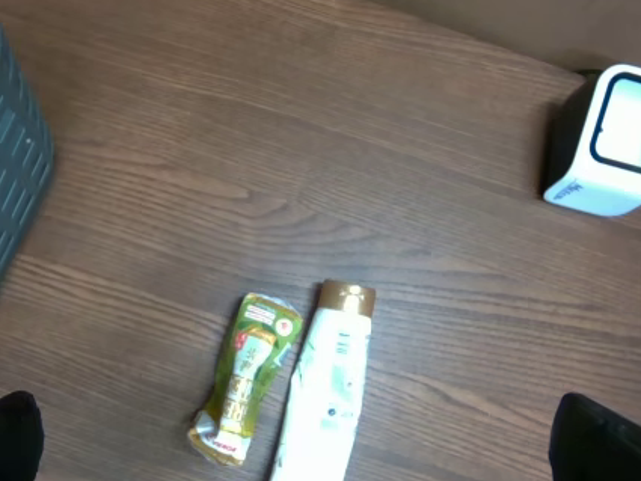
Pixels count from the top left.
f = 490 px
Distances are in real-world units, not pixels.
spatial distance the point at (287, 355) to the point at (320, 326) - 48 mm
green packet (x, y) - (246, 374)
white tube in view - true
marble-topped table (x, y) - not in view
